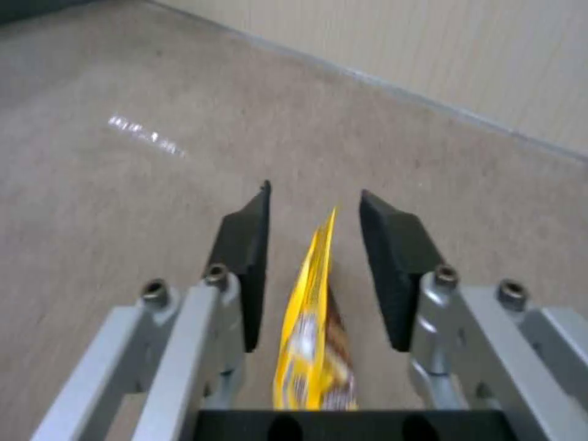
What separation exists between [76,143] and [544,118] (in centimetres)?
77.9

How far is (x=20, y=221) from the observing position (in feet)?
0.92

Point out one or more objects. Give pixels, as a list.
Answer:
- wrapper (312,331)

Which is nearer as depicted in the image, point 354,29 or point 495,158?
point 495,158

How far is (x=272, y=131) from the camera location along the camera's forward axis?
44.1 centimetres

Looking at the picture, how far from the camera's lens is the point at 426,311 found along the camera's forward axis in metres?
0.08

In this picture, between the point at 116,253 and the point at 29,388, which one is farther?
the point at 116,253

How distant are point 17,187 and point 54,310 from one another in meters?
0.15

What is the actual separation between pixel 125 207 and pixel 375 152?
329 millimetres

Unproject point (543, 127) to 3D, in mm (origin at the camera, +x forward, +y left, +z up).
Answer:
(585, -478, 138)

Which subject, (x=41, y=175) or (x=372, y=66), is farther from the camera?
(x=372, y=66)

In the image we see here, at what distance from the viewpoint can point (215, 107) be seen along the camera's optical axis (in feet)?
1.51

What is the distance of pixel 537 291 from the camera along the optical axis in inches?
12.43

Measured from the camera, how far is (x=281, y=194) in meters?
0.36

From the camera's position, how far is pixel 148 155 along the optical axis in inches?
14.49

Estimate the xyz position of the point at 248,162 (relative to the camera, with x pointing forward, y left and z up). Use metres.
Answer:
(0.388, 0.061, 0.057)

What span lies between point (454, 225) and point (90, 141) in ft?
1.48

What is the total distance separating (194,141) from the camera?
0.40 metres
